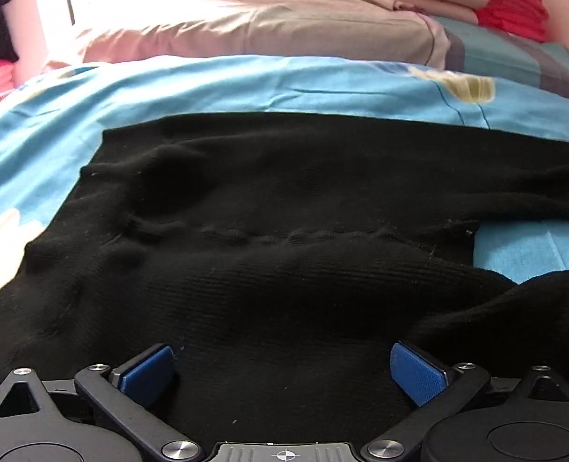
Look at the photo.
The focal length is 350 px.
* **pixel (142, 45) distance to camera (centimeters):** 76.0
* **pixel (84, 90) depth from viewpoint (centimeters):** 37.9
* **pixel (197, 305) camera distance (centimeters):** 15.7
